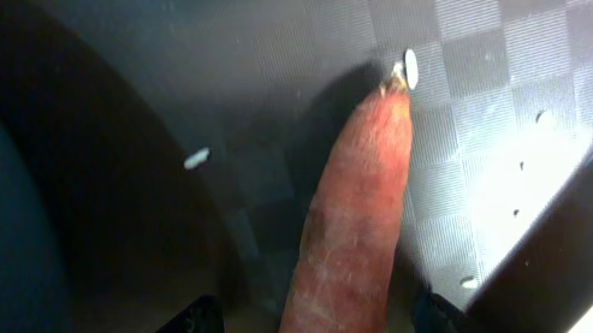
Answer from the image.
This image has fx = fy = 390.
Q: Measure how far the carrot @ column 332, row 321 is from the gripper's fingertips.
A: 23 mm.
